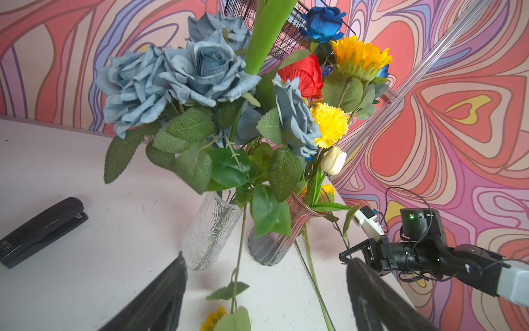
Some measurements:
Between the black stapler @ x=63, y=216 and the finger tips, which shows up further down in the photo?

The finger tips.

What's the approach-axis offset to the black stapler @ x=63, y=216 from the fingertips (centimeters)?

16.8 cm.

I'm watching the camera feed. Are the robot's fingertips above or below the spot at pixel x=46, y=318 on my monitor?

Above.

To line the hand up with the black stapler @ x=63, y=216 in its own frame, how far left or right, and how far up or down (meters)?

Left by 0.328 m; down by 0.120 m.

